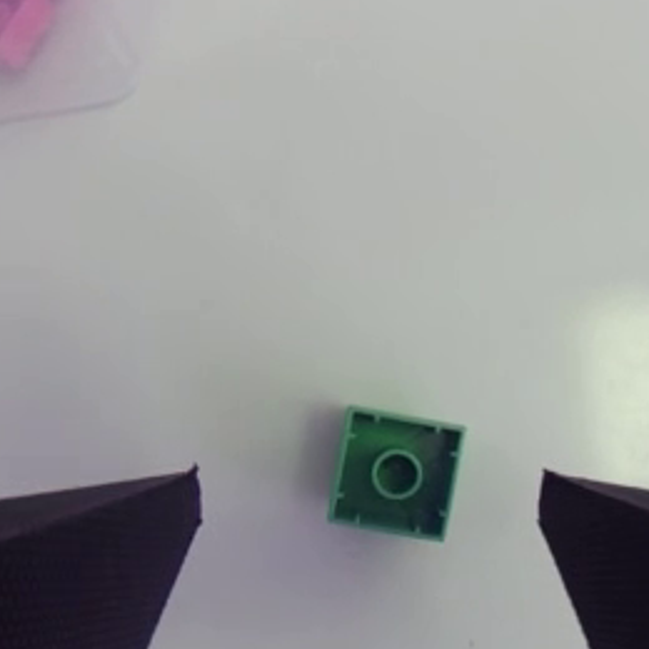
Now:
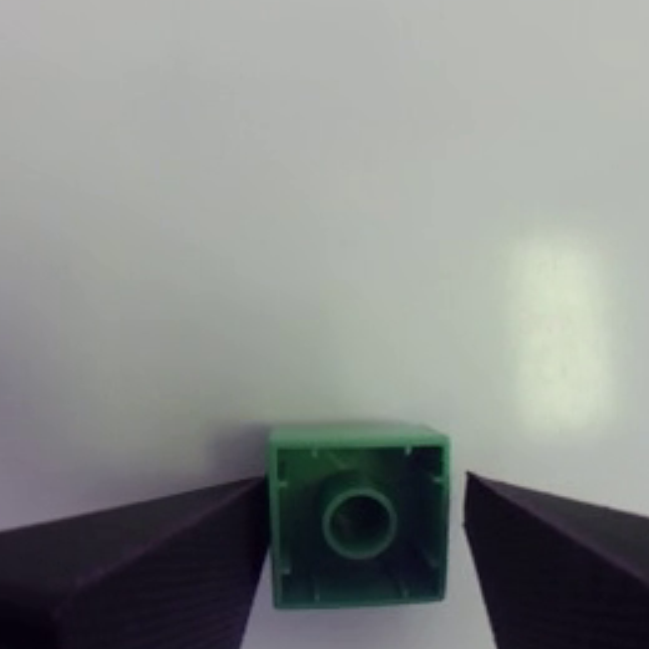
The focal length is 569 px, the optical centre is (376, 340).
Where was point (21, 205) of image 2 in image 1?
[178, 256]
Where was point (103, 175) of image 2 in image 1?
[240, 239]
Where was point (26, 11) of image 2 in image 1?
[174, 113]
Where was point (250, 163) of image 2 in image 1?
[343, 235]
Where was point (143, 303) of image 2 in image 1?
[268, 327]
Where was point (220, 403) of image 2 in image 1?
[319, 397]
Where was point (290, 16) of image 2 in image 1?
[370, 128]
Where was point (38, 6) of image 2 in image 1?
[183, 110]
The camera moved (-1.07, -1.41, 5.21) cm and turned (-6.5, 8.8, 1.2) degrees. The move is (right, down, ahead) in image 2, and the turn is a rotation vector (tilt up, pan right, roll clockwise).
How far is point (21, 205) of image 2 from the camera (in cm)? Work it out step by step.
In image 1: (178, 256)
Lens distortion: too large to triangulate
Estimated depth ≈ 10.7 cm
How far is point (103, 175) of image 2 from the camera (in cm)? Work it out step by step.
In image 1: (240, 239)
Lens distortion: too large to triangulate
Estimated depth ≈ 11.0 cm
